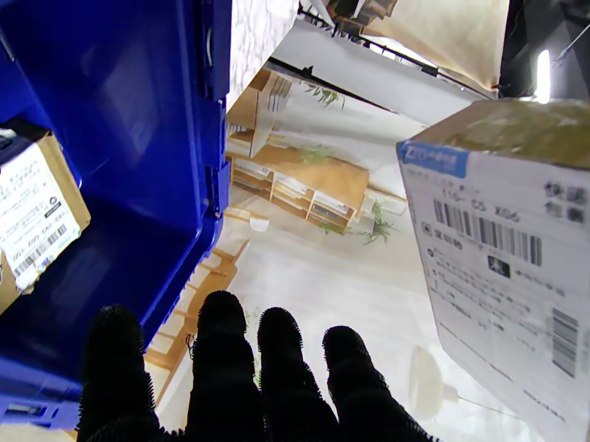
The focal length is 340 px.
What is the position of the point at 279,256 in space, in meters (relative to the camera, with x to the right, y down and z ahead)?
(-0.037, 0.087, 0.814)

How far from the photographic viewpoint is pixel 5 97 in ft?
0.767

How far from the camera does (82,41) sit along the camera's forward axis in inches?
8.12

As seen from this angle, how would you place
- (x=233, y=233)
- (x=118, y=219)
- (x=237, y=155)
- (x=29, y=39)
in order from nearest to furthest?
1. (x=29, y=39)
2. (x=118, y=219)
3. (x=233, y=233)
4. (x=237, y=155)

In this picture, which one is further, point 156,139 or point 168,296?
point 168,296

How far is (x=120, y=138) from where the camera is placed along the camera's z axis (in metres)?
0.268

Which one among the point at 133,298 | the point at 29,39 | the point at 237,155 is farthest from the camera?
the point at 237,155

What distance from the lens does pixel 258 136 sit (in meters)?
1.124

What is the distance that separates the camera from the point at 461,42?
2.194 m

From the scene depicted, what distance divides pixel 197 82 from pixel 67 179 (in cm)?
15.1

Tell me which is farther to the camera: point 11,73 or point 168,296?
point 168,296

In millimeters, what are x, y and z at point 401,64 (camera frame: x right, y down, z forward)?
(707, -1044, 2226)

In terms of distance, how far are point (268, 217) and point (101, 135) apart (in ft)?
2.066

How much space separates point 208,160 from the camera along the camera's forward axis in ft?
0.873

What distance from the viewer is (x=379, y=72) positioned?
2.079 metres

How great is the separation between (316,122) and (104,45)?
3.545ft

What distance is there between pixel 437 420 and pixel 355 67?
1.950 meters

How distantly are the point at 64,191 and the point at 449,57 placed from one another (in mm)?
2452

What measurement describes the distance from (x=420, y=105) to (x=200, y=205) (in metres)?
1.942

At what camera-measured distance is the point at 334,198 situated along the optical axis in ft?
3.173

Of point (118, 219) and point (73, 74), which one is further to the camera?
point (118, 219)

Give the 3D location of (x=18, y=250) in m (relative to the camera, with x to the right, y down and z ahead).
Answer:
(-0.208, 0.022, 0.254)

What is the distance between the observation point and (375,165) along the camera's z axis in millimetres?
1087
